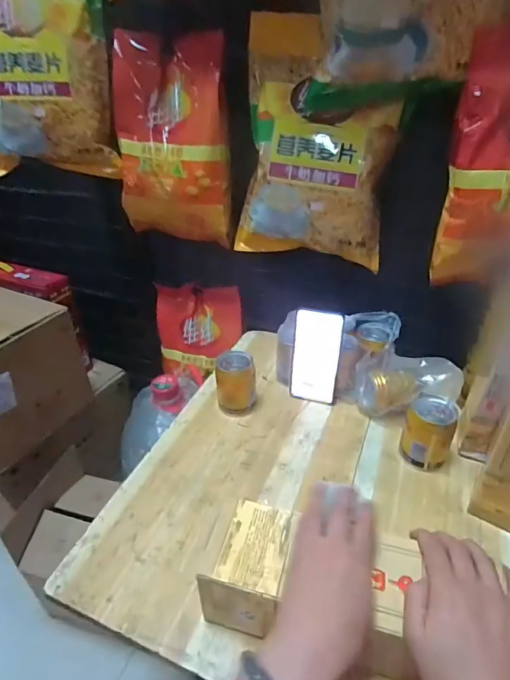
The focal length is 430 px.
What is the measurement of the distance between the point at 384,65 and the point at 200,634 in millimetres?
727

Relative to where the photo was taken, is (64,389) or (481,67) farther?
(64,389)

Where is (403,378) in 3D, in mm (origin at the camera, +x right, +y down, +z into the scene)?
(225, 58, 644)

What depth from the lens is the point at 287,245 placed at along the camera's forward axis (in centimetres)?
78.8

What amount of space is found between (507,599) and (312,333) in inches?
16.20

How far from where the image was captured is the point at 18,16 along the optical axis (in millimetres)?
730

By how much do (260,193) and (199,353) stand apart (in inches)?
16.75

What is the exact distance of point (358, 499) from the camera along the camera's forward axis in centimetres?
43.4

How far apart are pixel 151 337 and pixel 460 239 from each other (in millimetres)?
756

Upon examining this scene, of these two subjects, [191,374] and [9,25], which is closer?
[9,25]

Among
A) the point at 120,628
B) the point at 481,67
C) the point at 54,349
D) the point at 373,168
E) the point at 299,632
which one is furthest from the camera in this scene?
the point at 54,349

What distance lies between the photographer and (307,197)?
727 mm

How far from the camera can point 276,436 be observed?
0.66 metres

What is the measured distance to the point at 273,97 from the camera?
0.69 m

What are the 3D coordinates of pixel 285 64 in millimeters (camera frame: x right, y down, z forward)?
(48, -437, 675)

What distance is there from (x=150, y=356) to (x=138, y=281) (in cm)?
20.0

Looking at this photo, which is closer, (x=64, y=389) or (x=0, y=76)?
(x=0, y=76)

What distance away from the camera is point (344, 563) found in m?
0.36

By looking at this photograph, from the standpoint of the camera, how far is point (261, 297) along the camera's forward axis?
0.93m

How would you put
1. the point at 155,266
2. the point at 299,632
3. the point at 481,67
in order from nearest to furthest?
the point at 299,632 < the point at 481,67 < the point at 155,266

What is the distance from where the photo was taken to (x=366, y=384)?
0.68 m

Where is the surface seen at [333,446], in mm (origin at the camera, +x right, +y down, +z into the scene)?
(119, 161, 645)

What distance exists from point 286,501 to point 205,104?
0.66 m
